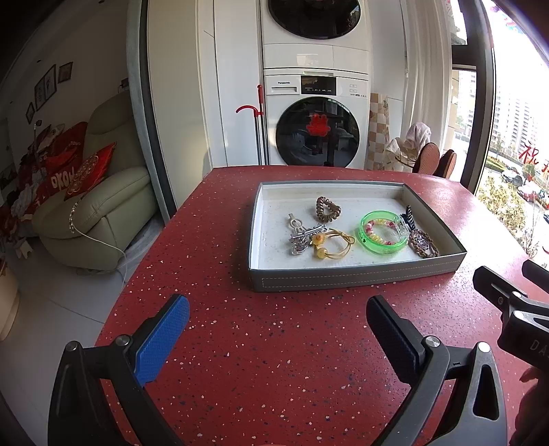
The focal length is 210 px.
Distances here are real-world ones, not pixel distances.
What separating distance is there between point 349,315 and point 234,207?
27.0 cm

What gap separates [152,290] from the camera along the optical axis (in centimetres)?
23.2

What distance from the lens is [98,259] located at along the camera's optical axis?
753 mm

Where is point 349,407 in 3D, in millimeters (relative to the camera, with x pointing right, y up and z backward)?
(59, -142, -123)

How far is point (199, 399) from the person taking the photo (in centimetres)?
13.3

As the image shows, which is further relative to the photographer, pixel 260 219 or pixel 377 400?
pixel 260 219

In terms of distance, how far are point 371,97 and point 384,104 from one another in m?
0.103

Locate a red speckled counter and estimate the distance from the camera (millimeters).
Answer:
(268, 350), 174 millimeters

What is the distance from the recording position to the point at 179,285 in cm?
23.9

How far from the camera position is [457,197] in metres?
0.395

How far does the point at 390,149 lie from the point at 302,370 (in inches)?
42.45

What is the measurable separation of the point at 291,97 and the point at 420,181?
0.852m

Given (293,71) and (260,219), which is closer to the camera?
(260,219)

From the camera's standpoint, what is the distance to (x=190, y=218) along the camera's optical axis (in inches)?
14.09

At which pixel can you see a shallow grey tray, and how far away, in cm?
[357,276], 21.3 cm

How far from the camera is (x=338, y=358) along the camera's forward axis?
0.533 ft

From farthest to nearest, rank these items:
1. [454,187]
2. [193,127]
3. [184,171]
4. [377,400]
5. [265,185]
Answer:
[184,171] > [193,127] > [454,187] > [265,185] > [377,400]

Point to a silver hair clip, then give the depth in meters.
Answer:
(304, 237), 0.280 meters

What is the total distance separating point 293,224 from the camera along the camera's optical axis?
31.7 cm

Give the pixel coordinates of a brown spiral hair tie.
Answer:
[328, 208]

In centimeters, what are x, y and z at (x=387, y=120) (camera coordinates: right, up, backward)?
(70.0, 72.5, -106.5)
